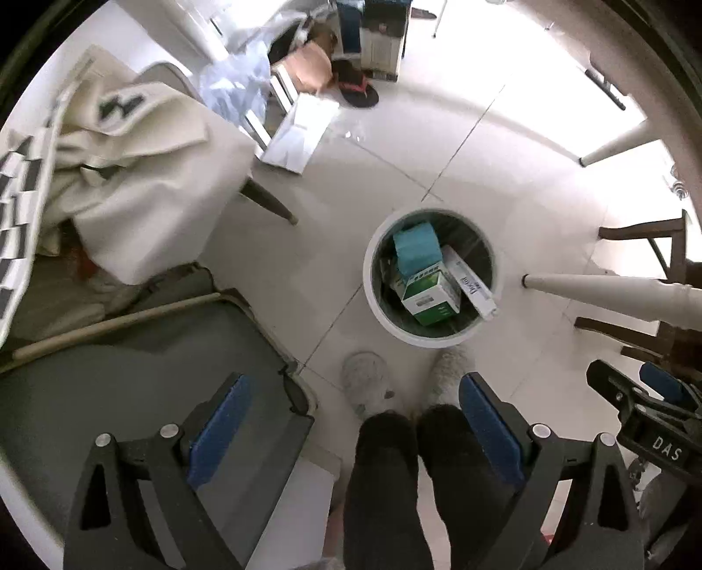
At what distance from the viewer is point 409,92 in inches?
25.10

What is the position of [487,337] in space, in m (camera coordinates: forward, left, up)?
(0.683, -0.374, -0.109)

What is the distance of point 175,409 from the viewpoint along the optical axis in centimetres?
31.0

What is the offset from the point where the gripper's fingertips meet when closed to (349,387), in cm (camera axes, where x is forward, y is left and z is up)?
(53.2, 1.2, -19.4)

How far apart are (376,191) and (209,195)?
48.6 centimetres

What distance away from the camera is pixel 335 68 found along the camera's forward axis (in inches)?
24.35

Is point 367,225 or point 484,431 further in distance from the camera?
point 367,225

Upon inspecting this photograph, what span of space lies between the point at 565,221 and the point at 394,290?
0.63 m

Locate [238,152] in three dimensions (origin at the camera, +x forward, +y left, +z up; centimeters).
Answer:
(26.2, 13.5, 17.1)

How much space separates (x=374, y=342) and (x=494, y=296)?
35.7 centimetres

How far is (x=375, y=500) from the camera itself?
33.1cm

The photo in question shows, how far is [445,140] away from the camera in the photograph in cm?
64.7

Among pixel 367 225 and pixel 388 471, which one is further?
pixel 367 225

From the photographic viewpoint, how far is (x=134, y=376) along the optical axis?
0.28 metres

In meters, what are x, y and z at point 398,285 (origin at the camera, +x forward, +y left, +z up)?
(0.571, -0.095, 0.028)

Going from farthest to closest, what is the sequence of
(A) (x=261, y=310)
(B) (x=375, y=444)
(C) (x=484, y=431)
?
1. (A) (x=261, y=310)
2. (B) (x=375, y=444)
3. (C) (x=484, y=431)

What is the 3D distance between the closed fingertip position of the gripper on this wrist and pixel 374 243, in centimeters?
32.8

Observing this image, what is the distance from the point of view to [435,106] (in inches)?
25.10

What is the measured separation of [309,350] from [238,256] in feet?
1.08

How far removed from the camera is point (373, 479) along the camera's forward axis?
38.6cm

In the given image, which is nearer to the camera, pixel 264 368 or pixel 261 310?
pixel 264 368

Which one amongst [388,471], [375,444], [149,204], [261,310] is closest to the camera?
[149,204]

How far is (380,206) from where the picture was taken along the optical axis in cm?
67.3

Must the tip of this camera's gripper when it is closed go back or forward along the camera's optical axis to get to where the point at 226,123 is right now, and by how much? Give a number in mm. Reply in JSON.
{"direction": "forward", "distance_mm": 119}

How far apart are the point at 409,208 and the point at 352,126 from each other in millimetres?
422

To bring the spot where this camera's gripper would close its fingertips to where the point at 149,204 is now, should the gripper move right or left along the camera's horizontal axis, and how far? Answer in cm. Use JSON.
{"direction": "left", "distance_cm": 25.2}

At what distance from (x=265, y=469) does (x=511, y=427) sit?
0.46 metres
